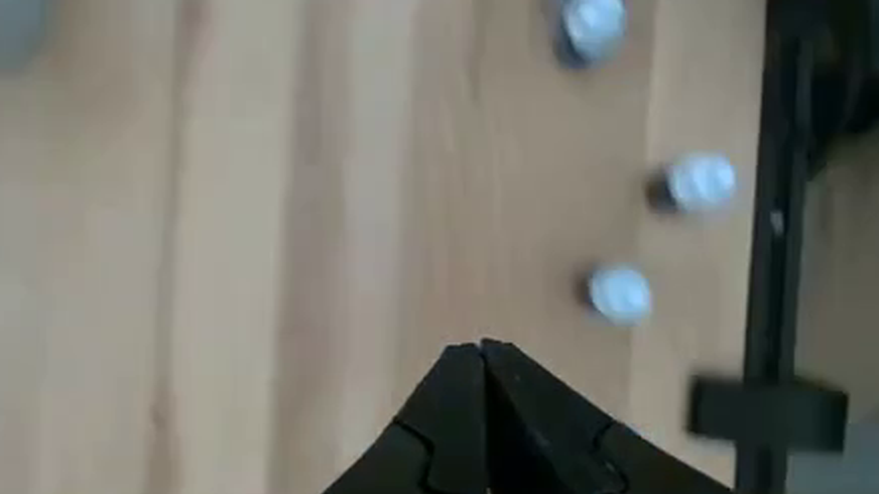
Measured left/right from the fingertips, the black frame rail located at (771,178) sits 13.1 cm to the right.
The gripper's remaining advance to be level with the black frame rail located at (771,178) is 15.5 cm.
